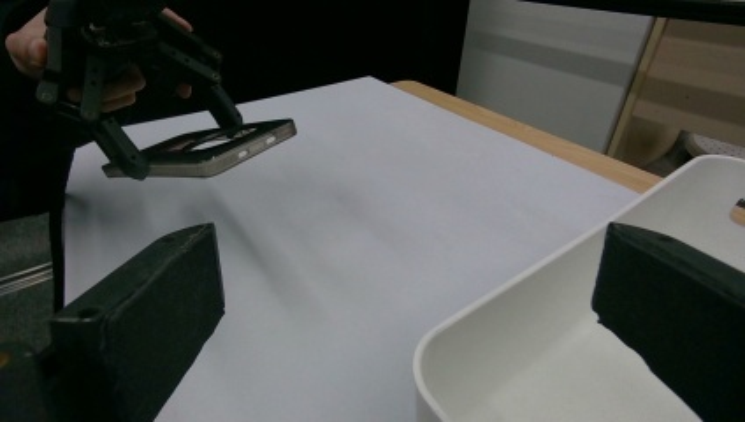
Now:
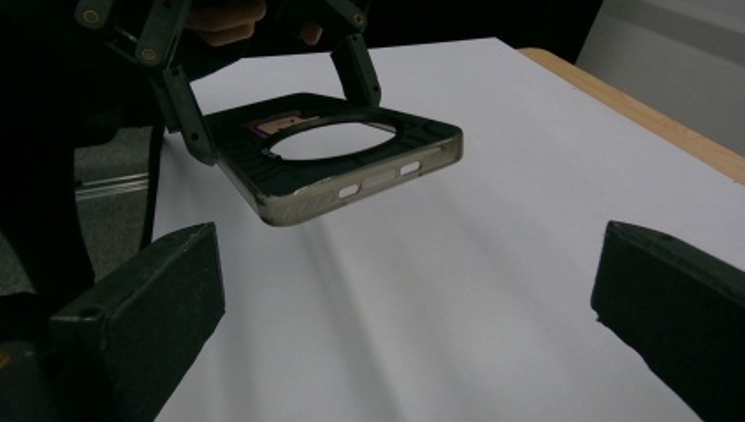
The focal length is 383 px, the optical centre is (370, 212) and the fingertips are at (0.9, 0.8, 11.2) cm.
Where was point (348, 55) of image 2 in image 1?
[216, 98]
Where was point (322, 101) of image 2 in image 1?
[204, 132]
